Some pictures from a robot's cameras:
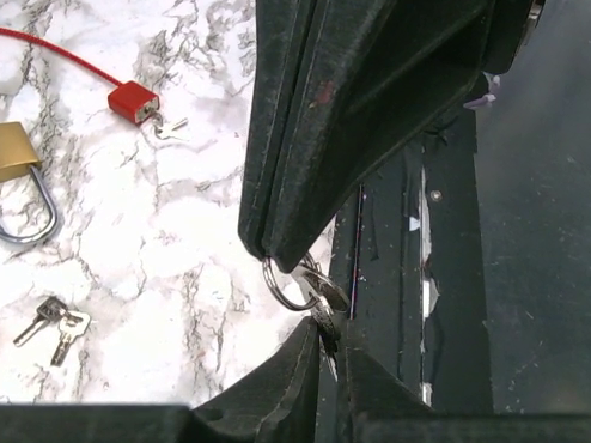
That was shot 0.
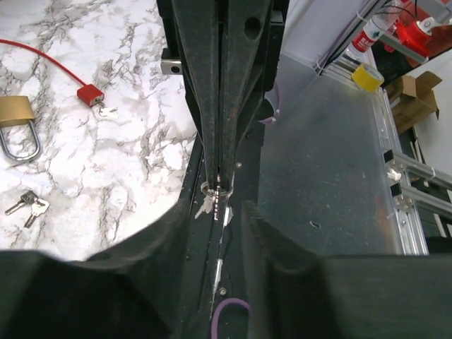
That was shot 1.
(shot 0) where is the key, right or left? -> left
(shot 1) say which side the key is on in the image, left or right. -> left
